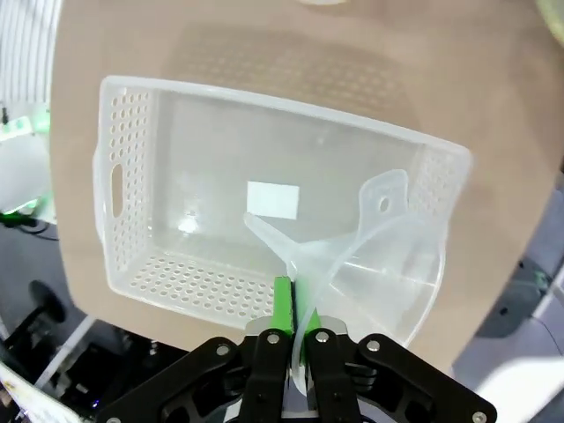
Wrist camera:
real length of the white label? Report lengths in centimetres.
5 cm.
